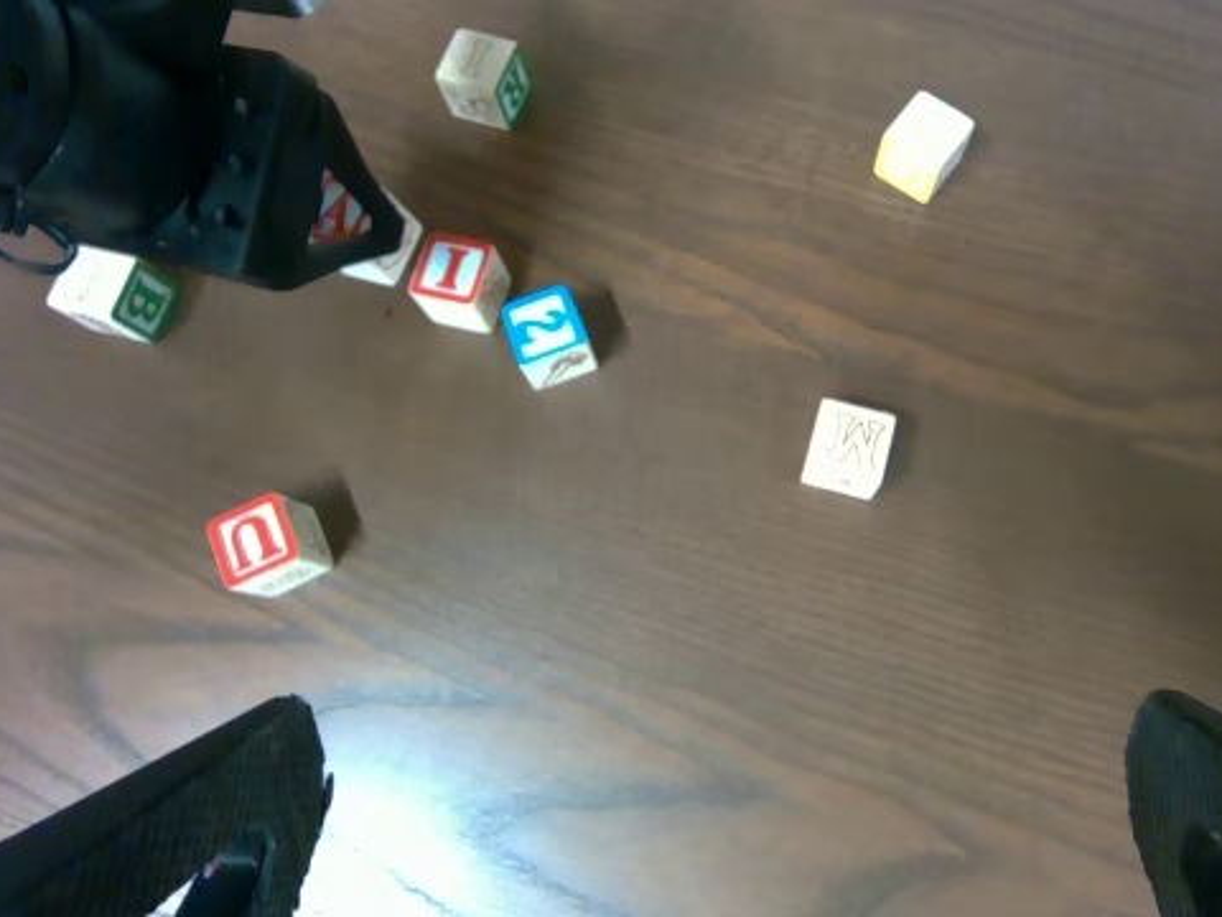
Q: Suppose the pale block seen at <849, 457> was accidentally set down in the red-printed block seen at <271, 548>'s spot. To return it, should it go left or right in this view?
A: Right.
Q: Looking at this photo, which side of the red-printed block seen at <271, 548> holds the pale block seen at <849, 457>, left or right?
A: Right.
